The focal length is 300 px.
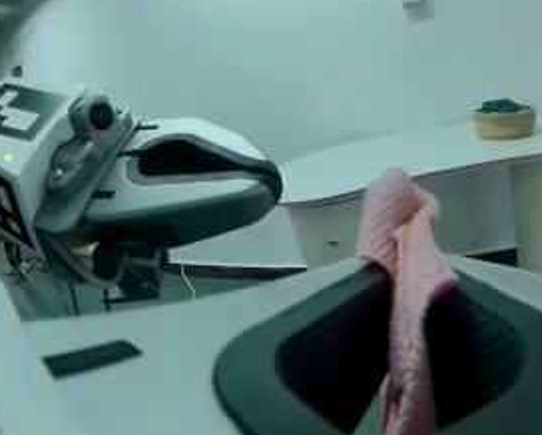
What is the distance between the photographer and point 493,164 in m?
0.620

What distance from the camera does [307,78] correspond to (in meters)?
1.265

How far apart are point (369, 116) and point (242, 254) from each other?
115.3cm

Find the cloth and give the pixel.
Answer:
(403,292)

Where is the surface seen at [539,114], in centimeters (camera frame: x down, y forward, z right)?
(-31.8, 76.3, 96.7)

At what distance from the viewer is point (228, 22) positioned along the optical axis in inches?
52.89

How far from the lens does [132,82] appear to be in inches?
72.94

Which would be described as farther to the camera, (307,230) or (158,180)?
(307,230)

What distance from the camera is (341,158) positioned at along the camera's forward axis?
1064mm

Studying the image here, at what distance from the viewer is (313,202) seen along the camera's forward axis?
0.817 metres

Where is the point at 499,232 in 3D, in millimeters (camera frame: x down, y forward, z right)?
(148, 1177, 1025)

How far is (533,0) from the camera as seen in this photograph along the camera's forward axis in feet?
2.066

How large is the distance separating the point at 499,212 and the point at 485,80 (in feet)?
2.075

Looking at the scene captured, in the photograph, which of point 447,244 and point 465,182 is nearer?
point 465,182

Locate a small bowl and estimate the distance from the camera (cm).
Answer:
(505, 120), 65.6 cm

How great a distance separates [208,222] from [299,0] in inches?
52.11

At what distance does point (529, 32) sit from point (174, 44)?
1797 millimetres

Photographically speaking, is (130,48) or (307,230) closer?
(307,230)

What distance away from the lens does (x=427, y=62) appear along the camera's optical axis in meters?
0.975
